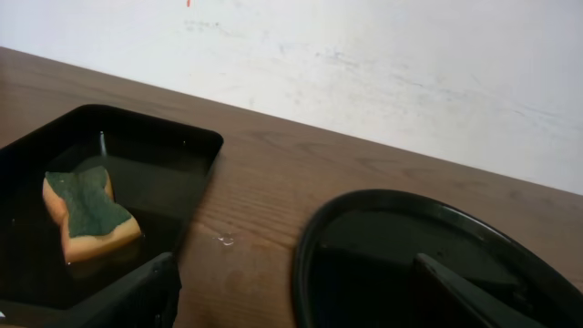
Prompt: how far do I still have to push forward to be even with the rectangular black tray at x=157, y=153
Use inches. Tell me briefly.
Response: 11.4 in from the fingertips.

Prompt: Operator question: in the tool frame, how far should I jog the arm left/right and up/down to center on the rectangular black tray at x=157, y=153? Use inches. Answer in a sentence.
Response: To line the gripper up with the rectangular black tray at x=157, y=153 in its own frame, it should move 7.2 in to the left and 3.5 in down.

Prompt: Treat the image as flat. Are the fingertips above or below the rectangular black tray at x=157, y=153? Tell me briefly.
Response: The fingertips appear below the rectangular black tray at x=157, y=153 in the image.

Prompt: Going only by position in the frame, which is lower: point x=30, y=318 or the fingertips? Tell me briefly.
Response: In the frame, point x=30, y=318 appears lower than the fingertips.

